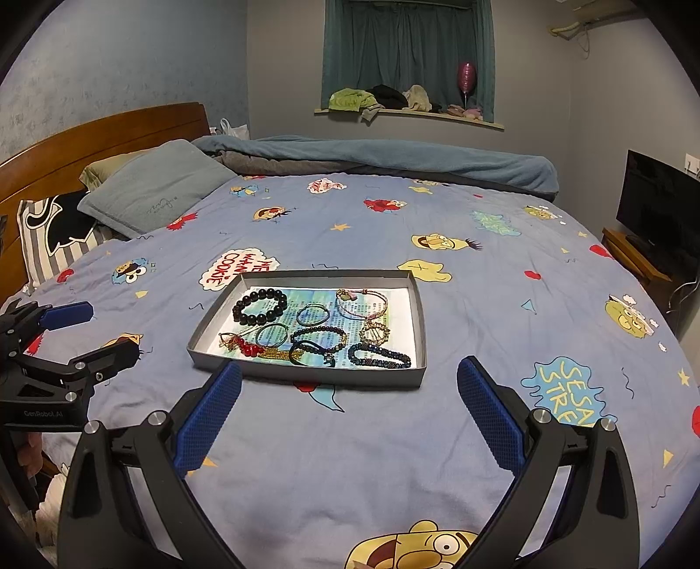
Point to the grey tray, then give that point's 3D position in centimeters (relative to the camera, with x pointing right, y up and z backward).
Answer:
[306, 377], at (-4.4, -9.9, -28.4)

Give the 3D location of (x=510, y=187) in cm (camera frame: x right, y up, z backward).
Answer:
(71.1, 42.9, -95.3)

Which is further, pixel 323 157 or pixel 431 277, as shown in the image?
pixel 323 157

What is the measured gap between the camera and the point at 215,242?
24.31 inches

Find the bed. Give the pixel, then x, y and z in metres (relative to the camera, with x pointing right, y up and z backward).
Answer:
[372,460], at (0.024, -0.158, -0.208)

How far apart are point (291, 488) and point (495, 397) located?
20.4 centimetres

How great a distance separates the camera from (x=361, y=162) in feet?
3.612

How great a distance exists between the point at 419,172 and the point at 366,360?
0.993 m

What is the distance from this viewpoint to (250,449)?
8.64 inches

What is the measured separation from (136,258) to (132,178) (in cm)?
46.8

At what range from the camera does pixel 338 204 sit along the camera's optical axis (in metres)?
0.803

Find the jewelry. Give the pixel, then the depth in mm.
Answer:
(322,333), 362 mm

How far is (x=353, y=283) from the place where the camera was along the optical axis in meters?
0.432

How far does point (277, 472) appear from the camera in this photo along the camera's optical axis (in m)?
0.200

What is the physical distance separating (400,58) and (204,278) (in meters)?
2.817

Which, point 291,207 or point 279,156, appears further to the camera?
point 279,156

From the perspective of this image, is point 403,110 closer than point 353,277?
No

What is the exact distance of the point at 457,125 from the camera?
1797 millimetres

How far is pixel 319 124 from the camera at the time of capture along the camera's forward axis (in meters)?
2.025

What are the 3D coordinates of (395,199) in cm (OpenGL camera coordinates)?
(15.9, 28.6, -83.8)
